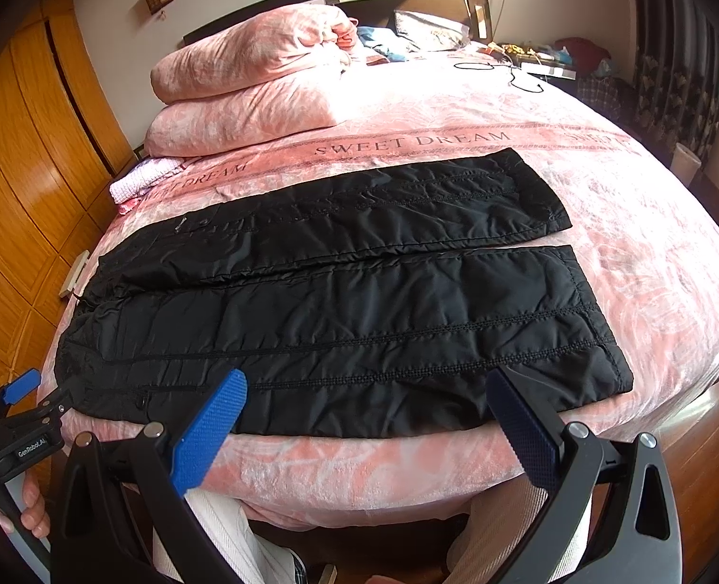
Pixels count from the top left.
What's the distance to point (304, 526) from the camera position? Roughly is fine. 36 centimetres.
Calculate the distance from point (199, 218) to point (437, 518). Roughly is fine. 64 centimetres.
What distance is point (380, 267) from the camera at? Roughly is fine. 33 centimetres.
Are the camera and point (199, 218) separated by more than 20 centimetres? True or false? True.
